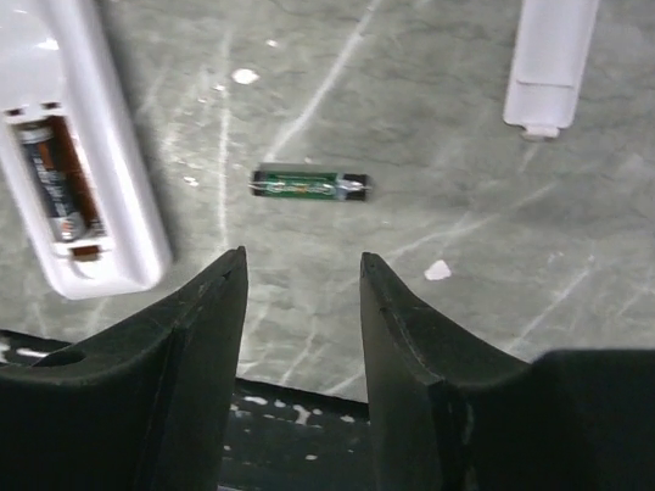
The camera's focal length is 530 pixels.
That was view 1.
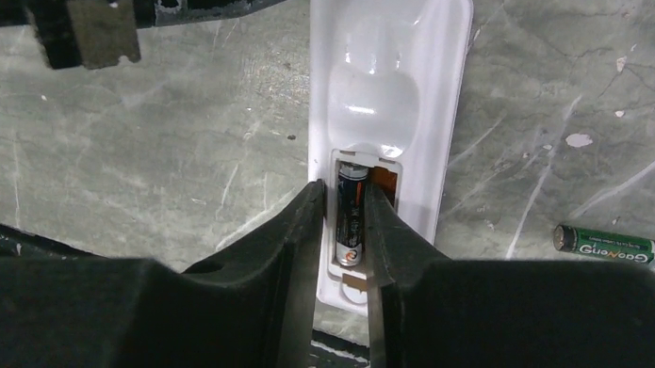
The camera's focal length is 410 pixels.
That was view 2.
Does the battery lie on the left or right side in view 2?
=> right
